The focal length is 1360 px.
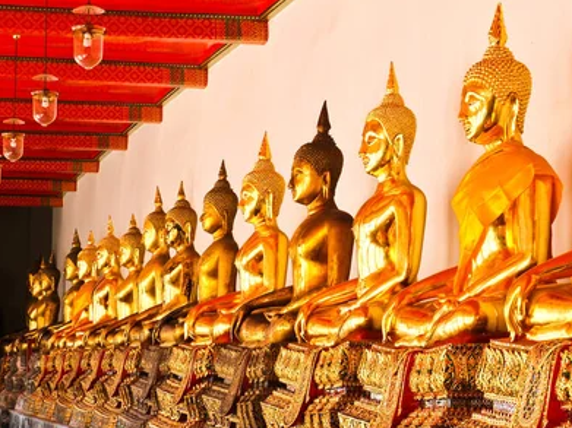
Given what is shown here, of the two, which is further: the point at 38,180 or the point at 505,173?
the point at 38,180

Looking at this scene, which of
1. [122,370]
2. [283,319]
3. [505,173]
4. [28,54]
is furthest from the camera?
[28,54]

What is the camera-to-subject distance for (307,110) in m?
8.09

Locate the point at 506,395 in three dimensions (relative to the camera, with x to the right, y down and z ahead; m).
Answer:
(0.64, 0.52, 3.92)

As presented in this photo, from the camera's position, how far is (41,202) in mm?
18006

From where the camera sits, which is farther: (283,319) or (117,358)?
(117,358)

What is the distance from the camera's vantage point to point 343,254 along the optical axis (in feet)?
20.6

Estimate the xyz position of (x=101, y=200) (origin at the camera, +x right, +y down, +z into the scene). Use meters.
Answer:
(-2.02, -0.14, 15.01)

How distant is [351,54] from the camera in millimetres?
7403

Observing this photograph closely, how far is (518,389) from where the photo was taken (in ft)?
12.5

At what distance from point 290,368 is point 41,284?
10033 mm

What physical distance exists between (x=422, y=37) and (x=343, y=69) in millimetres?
1099

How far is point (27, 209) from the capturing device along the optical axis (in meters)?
19.7

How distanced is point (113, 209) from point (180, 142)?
294 cm

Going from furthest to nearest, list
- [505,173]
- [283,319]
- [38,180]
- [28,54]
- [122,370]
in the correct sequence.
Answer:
[38,180], [28,54], [122,370], [283,319], [505,173]

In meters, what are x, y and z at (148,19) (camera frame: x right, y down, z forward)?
(-0.91, -1.29, 9.05)

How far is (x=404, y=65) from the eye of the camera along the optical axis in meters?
6.69

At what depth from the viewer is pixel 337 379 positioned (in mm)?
5123

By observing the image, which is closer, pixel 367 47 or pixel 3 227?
pixel 367 47

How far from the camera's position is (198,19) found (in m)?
9.01

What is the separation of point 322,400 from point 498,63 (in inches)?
58.2

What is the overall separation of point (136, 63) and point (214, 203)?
2.93m

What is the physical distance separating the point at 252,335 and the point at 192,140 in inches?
190
